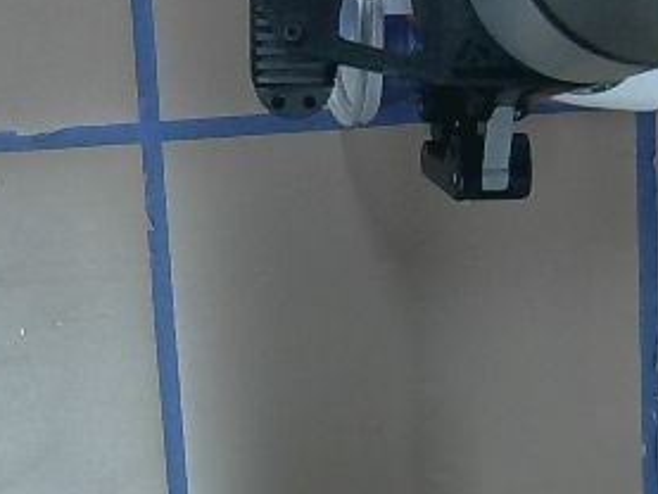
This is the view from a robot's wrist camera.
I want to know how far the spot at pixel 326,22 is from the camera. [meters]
0.325 m

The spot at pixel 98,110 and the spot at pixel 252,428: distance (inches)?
6.7 in

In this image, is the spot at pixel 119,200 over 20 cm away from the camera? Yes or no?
Yes

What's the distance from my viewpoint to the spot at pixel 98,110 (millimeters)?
530 mm

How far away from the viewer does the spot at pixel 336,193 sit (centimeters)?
54.3 cm

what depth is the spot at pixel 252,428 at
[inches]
21.3 in

